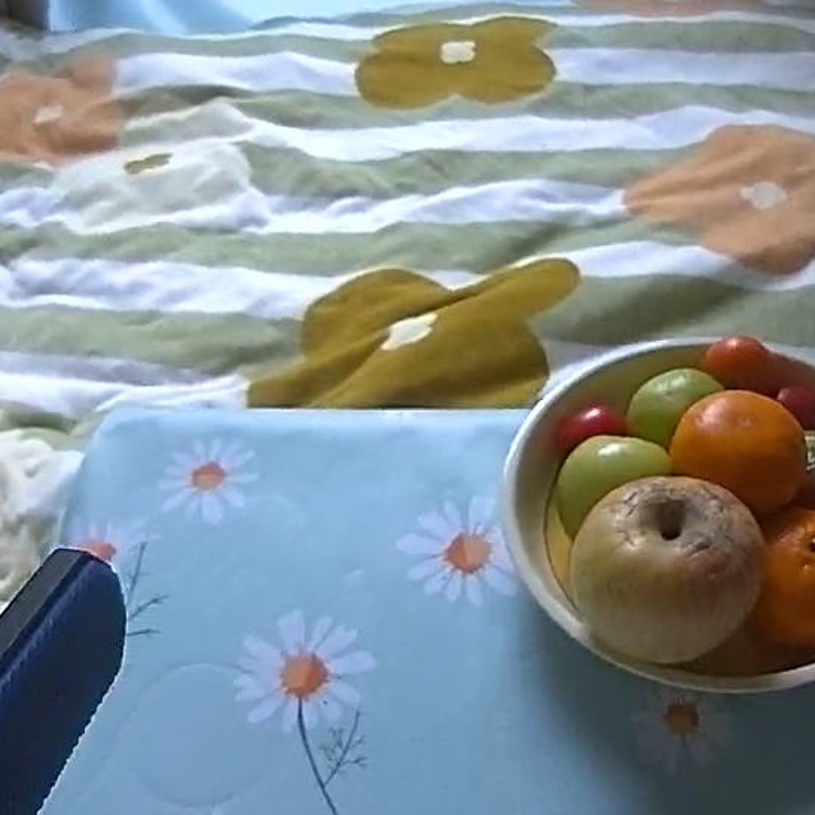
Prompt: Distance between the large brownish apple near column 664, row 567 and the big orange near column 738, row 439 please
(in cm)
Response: About 7.5 centimeters

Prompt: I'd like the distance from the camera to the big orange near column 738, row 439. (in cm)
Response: About 35.7 centimeters

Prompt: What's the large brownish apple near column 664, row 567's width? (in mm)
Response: About 69 millimeters

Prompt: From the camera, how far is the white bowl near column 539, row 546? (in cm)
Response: About 39.5 centimeters

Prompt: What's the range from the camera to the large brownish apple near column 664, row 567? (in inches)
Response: About 12.0 inches

